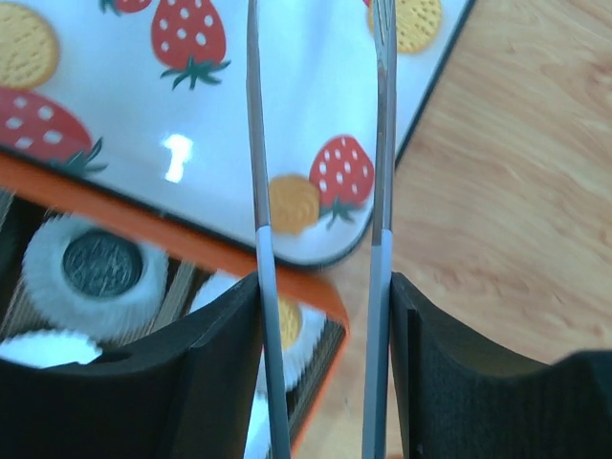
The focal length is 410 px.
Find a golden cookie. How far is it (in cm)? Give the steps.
Position in the image: (424, 18)
Edge pixels: (396, 26), (439, 26)
Span in the image = 439 - 396 = 43 px
True span: about 2.8 cm
Distance from the camera = focal length * true span / span in the image = 410 * 2.8 / 43 = 26.7 cm
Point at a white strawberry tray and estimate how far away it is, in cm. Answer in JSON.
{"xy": [151, 138], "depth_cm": 26.8}
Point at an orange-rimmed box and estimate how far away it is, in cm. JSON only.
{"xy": [35, 184], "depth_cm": 22.4}
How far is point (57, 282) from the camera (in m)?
0.27
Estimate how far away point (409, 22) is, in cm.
26.8
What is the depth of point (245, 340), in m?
0.11
